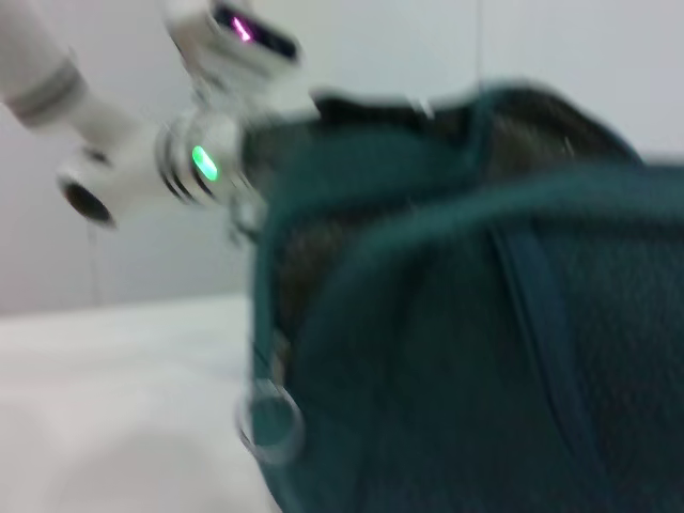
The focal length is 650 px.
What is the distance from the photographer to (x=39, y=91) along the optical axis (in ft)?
1.555

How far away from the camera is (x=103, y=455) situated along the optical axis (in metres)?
0.420

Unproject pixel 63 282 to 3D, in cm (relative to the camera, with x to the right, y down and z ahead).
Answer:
(-33.9, 2.8, 77.5)

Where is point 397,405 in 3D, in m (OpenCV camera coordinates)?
(0.020, 0.061, 0.269)

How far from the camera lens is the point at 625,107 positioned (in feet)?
2.018

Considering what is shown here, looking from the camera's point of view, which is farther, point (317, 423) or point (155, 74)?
point (155, 74)

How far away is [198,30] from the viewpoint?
1.510 ft

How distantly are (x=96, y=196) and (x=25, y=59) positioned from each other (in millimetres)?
116

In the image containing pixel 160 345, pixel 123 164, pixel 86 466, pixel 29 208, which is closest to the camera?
pixel 86 466

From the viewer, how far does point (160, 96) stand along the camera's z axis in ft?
2.492

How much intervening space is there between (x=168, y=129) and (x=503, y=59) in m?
0.417

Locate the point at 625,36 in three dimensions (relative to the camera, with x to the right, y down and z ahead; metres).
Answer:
(0.256, -0.206, 0.605)

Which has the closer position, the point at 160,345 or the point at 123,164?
the point at 123,164

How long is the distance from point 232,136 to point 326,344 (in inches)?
9.50

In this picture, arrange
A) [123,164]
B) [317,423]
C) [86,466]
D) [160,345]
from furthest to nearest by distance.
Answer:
1. [160,345]
2. [123,164]
3. [86,466]
4. [317,423]

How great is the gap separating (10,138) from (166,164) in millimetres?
338

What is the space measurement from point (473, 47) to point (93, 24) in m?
0.438

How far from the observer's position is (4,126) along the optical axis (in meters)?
0.721

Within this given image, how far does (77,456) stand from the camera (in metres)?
0.420

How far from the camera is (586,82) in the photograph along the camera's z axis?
650mm

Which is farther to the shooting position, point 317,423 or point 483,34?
point 483,34

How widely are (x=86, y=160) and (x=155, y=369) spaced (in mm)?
187

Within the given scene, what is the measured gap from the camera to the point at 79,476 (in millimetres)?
396
